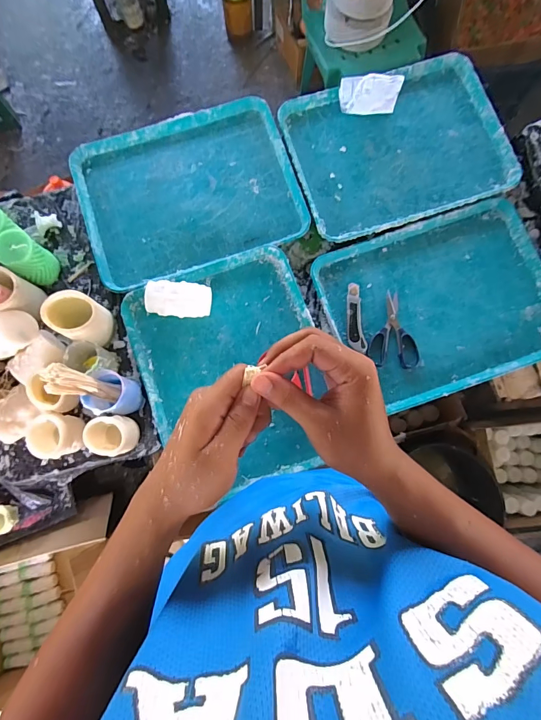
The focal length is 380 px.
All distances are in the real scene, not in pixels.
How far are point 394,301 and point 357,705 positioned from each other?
65.9 cm

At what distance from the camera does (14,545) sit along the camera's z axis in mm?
1105

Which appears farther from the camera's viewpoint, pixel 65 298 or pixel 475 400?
pixel 475 400

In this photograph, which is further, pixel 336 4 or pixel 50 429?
pixel 336 4

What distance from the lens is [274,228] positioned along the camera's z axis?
2.601ft

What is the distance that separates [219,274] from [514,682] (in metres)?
0.703

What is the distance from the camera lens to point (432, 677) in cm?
21.1

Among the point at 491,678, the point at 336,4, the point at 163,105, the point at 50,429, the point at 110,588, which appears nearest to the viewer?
the point at 491,678

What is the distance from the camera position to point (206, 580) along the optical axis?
12.79 inches

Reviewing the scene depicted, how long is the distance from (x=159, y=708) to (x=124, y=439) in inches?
18.22

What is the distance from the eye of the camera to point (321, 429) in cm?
29.0

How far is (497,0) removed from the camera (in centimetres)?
132.7

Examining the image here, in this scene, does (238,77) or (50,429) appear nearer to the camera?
(50,429)

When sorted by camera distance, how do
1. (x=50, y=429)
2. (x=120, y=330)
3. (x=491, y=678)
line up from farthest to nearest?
(x=120, y=330) > (x=50, y=429) > (x=491, y=678)

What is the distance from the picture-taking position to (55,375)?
0.581 metres

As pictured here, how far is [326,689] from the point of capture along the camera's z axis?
229 millimetres

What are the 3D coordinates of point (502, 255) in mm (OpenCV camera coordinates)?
(469, -213, 767)

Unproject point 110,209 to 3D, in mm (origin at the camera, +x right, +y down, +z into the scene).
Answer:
(-336, -316, 793)

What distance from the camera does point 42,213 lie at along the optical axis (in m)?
0.789

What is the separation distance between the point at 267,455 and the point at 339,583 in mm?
412

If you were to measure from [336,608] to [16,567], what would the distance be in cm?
138.9

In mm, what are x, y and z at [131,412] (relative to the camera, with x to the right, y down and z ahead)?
(-257, 97, 702)

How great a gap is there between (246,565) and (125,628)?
10.5cm
